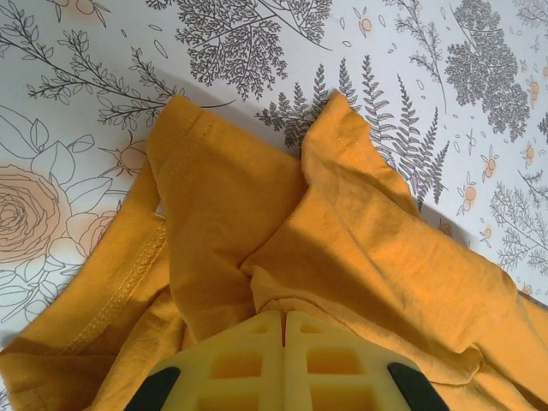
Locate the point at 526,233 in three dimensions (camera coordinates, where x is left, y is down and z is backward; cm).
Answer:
(-23.5, 2.6, -31.1)

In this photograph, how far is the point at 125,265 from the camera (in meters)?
0.152

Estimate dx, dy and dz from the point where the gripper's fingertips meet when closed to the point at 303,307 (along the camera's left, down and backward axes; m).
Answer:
(-0.007, -0.002, -0.013)

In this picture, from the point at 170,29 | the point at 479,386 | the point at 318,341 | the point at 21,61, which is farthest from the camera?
the point at 479,386

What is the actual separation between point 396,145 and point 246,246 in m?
0.141

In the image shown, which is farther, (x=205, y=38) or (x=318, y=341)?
(x=205, y=38)

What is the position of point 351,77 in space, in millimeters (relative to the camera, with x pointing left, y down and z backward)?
(-47, -80, -208)

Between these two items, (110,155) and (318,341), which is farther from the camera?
(110,155)

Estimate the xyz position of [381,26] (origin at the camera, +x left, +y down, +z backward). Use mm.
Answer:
(-69, -118, -217)

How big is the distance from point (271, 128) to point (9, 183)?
0.121m

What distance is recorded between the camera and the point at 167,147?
0.484 feet

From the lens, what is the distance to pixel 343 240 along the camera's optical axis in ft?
0.518

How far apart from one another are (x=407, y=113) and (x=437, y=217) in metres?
0.082

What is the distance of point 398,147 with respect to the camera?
23.0 cm

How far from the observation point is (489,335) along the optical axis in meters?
0.239

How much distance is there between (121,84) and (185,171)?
5.0 cm

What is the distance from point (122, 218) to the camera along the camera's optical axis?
0.151 m

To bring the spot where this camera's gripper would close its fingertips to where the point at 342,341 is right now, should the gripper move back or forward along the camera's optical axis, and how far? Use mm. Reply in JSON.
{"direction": "back", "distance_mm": 20}

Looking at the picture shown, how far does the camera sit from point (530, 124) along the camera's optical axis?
305mm

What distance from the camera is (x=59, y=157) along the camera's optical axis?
140 mm

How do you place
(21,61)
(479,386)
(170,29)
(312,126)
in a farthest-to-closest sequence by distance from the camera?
1. (479,386)
2. (312,126)
3. (170,29)
4. (21,61)

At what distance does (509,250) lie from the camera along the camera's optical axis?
29.9 centimetres

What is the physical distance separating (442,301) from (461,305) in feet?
0.061

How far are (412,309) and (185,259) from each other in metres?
0.134

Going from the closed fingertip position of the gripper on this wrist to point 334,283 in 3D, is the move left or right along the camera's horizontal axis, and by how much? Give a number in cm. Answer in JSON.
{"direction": "right", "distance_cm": 2.5}

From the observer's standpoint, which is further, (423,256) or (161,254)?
(423,256)

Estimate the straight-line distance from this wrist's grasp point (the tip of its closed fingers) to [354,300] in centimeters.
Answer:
7.5
